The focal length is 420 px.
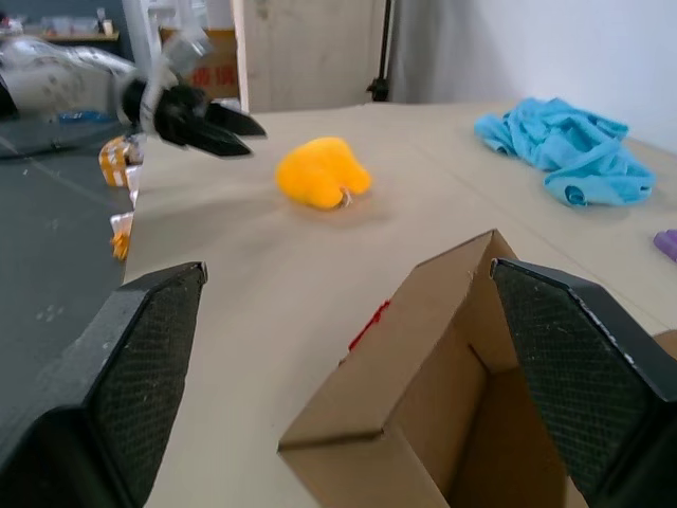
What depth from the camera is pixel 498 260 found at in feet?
0.335

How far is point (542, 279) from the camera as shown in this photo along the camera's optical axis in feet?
0.267

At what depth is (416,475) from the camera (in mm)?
122

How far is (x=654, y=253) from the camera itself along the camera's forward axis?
15.50 inches

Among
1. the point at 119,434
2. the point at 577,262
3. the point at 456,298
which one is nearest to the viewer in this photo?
the point at 119,434

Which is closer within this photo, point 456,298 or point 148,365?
point 148,365

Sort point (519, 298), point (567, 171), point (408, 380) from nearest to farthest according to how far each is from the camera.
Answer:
point (519, 298)
point (408, 380)
point (567, 171)

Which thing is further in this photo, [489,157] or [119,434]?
[489,157]

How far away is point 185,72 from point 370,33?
3.367 ft

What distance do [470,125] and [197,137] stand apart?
19.99 inches

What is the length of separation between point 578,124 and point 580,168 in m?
0.106

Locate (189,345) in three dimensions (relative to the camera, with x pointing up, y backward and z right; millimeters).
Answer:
(-21, -93, -32)

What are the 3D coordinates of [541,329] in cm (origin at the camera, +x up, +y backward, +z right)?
(-1.5, -8.1, 4.1)

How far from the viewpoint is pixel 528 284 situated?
0.086m

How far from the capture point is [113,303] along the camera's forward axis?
2.81 inches

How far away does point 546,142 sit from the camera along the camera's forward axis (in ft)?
1.927

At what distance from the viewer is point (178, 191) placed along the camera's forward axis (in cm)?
45.7

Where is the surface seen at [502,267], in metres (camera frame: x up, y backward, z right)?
(-0.004, -0.100, 0.041)

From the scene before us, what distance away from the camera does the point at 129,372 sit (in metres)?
0.063

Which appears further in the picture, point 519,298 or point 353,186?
point 353,186

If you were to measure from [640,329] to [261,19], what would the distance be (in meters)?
1.340

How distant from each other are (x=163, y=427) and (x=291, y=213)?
36.8cm

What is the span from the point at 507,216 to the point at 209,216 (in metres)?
0.313
